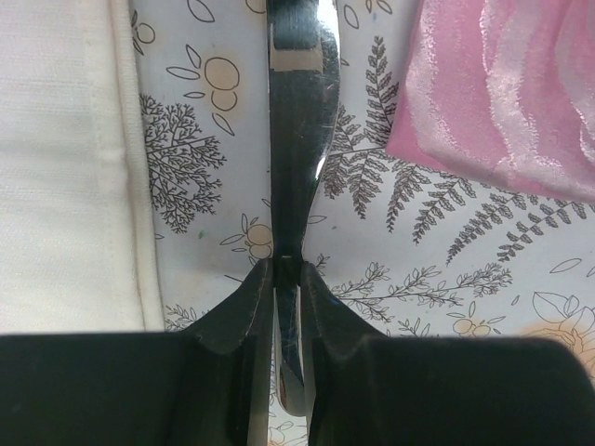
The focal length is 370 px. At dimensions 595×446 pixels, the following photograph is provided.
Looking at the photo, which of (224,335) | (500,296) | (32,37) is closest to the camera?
(224,335)

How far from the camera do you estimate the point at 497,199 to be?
0.446ft

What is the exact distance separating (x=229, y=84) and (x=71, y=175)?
65 millimetres

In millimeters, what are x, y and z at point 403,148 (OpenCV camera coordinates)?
(36, -25, 115)

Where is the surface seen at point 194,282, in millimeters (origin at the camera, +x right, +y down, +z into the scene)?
(-41, 24, 156)

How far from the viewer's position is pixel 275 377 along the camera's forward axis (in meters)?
0.18

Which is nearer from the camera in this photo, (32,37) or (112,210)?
(32,37)

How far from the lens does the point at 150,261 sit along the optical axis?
0.484 feet

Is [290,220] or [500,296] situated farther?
[500,296]

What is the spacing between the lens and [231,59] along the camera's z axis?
0.365 feet

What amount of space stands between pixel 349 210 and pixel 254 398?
8.4cm

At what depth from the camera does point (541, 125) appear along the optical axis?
0.347 ft

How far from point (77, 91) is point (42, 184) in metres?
0.04

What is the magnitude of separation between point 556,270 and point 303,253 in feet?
0.35

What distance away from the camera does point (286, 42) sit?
0.352 ft

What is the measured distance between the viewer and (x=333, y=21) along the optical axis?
0.345 feet

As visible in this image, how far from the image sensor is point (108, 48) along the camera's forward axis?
4.23 inches

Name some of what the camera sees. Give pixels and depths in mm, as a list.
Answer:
- slim silver table knife (297, 139): 122 mm
